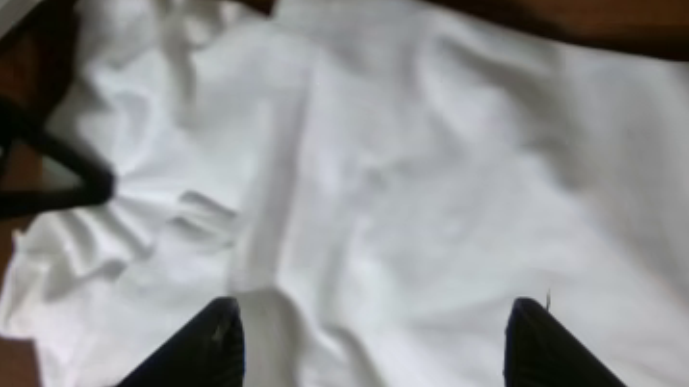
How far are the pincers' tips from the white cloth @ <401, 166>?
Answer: Close to 178 mm.
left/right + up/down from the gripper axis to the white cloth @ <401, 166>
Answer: Shift 10 mm right and 61 mm down.
